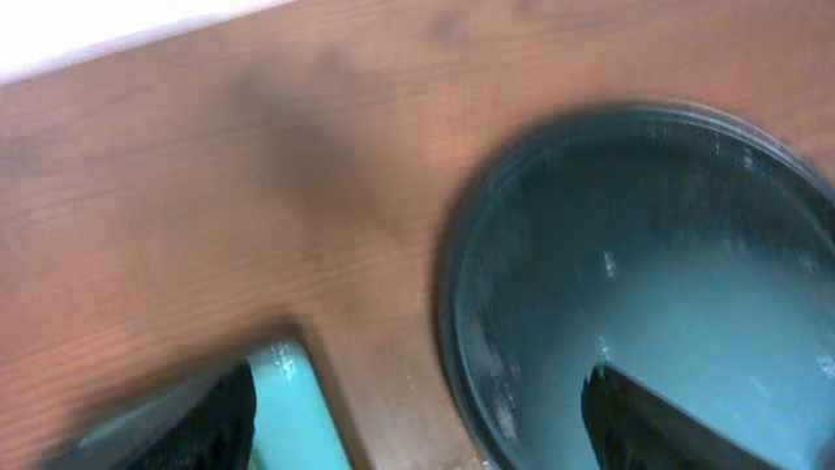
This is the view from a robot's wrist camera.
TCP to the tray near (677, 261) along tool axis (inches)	9.1
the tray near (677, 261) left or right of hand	right
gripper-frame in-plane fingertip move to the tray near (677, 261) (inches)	right 8.2 / down 3.9
